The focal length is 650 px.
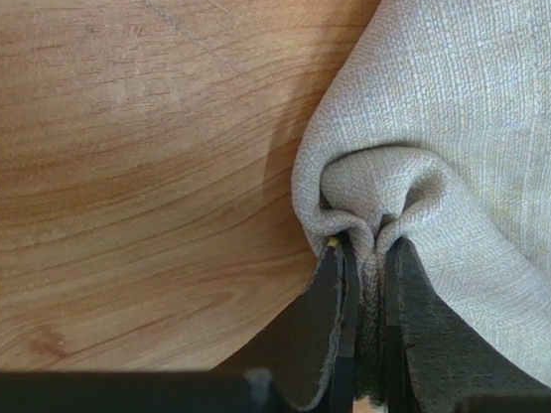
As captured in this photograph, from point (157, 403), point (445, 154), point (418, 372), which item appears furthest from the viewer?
point (445, 154)

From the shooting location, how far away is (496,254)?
168 millimetres

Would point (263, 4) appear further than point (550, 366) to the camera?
No

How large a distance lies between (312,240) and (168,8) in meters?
0.060

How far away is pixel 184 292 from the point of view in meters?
0.140

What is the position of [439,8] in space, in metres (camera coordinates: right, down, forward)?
(0.036, -0.044, 0.136)

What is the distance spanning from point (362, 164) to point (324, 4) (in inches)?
1.38

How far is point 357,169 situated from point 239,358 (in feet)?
0.220

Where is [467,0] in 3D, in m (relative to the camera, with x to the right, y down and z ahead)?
(0.043, -0.046, 0.137)

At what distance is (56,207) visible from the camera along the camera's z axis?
12.0 centimetres

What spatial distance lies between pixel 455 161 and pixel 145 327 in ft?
0.266

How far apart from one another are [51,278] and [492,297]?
11.0 cm

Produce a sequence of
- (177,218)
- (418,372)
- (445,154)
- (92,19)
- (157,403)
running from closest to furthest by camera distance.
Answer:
(157,403) < (418,372) < (92,19) < (177,218) < (445,154)

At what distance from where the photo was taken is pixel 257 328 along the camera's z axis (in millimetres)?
154

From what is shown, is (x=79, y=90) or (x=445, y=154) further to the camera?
(x=445, y=154)

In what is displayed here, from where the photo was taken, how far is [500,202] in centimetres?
17.2

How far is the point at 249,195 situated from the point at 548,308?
0.106 meters

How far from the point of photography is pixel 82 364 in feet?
0.438

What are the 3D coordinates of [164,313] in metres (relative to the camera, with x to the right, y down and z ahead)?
(-0.022, 0.022, 0.139)

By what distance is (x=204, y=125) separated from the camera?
0.129m

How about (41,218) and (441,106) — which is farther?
(441,106)

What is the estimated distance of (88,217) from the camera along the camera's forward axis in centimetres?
12.3

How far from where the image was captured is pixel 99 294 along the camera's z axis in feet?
0.427
